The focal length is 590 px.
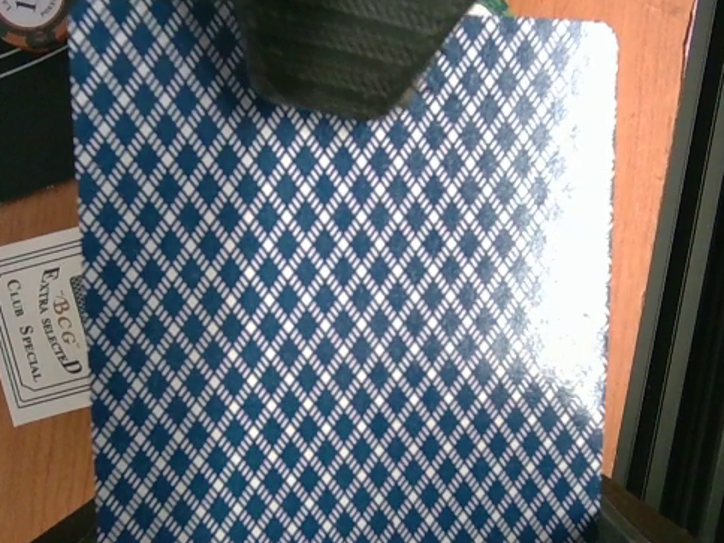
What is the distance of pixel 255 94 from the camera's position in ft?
0.22

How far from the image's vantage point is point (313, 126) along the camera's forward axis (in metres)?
0.07

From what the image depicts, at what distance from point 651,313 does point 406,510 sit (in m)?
0.21

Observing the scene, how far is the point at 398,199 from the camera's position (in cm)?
6.9

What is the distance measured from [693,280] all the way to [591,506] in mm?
209

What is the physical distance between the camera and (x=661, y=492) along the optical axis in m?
0.25

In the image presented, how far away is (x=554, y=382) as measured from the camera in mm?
74

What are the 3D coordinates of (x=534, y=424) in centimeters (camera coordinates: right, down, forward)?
(2.2, 1.9, 7.4)

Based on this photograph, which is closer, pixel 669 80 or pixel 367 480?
pixel 367 480

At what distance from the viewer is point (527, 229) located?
0.235ft

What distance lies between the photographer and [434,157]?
0.07 metres

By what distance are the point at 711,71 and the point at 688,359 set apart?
12.1cm

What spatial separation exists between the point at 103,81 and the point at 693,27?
0.826 ft

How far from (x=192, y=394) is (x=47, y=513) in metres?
0.21

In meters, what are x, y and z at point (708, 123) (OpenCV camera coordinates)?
(0.144, -0.062, 0.244)

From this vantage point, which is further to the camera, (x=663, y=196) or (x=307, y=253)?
(x=663, y=196)

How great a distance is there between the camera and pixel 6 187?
226mm

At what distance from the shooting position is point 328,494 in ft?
0.23

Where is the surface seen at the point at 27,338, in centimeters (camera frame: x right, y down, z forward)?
(-12.1, 2.4, 20.9)

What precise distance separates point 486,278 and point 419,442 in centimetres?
2.2

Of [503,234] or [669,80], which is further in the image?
[669,80]
